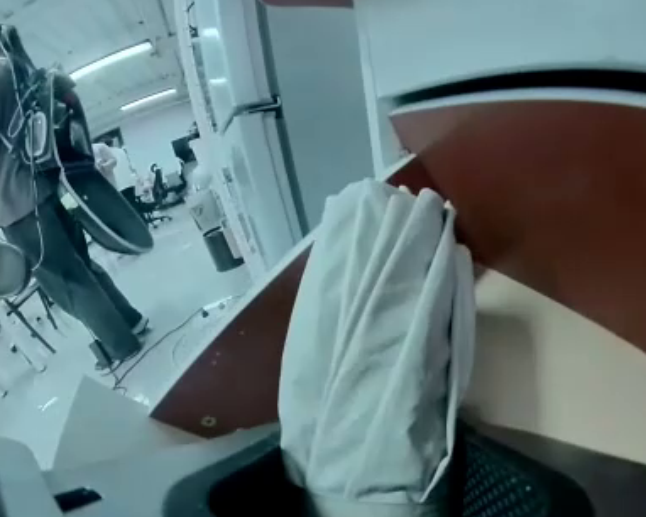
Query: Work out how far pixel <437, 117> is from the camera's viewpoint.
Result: It's 4.9 in away.
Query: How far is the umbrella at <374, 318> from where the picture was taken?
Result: The camera is 3.2 in from the umbrella at <374, 318>.
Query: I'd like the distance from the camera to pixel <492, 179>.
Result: Close to 4.7 in.
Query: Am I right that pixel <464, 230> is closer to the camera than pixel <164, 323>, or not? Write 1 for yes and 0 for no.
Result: 1
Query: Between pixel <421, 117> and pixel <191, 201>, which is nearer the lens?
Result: Pixel <421, 117> is nearer.
